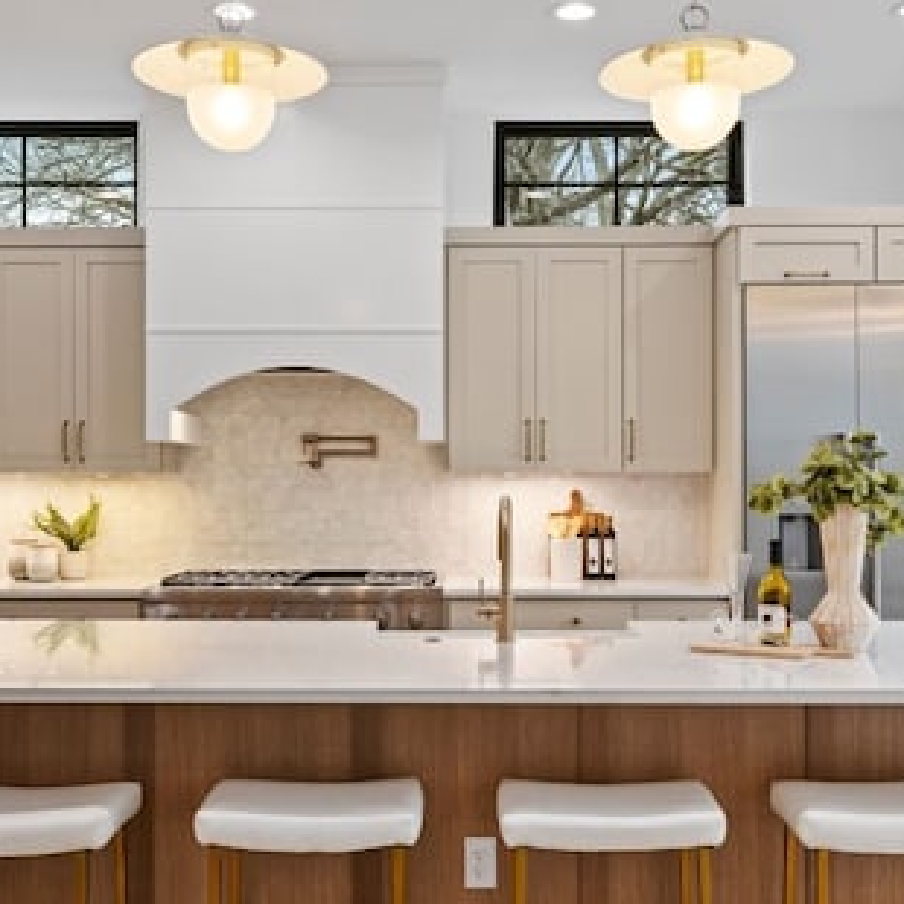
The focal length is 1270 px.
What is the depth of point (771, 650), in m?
2.972
